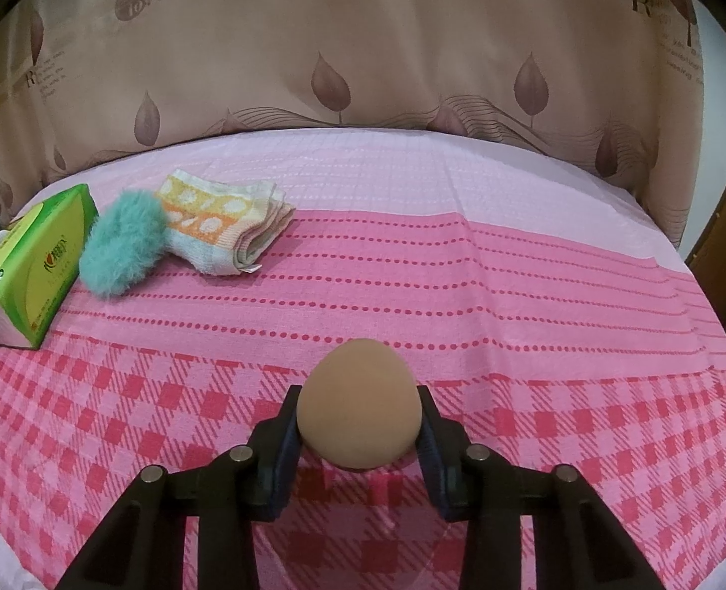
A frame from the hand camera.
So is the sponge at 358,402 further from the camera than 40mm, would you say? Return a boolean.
True
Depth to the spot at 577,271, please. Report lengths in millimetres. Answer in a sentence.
The distance between the lens and the spot at 577,271 is 186mm.
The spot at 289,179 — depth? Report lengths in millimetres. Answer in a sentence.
Looking through the camera, the spot at 289,179 is about 257mm away.
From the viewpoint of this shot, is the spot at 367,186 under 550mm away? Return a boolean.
True
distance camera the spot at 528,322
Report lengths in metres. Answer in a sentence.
The estimated depth of the spot at 528,322 from the camera is 0.152m.
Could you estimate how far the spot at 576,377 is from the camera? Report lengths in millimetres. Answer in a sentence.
The spot at 576,377 sits 127mm from the camera.
